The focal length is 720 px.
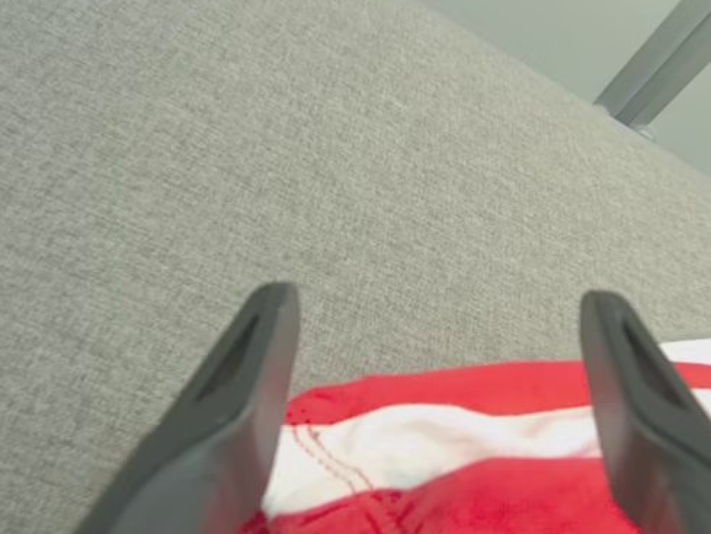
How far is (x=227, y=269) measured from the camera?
0.568ft

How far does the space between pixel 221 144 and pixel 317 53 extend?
6.9cm

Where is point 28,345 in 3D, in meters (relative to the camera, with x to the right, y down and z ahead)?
(-0.063, 0.015, 0.142)

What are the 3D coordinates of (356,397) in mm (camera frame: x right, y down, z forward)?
(1, 30, 164)

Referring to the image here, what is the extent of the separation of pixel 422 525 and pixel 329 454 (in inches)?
0.96

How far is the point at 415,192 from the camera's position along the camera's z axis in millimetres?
225

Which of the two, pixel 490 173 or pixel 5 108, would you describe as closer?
pixel 5 108

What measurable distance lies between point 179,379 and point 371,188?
0.089 m

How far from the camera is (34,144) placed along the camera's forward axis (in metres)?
0.170

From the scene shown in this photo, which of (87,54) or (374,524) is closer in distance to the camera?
(374,524)

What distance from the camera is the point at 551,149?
0.290 meters

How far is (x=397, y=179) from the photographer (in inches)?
8.83

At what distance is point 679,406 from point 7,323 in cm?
12.2

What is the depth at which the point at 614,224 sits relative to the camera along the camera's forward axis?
0.888 feet

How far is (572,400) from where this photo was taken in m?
0.186

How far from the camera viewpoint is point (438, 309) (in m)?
0.197

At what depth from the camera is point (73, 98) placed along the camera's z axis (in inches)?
7.27

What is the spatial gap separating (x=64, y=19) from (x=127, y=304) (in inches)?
3.66

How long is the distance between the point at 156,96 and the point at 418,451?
0.117m

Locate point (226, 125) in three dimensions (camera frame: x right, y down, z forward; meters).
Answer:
(-0.036, -0.039, 0.203)
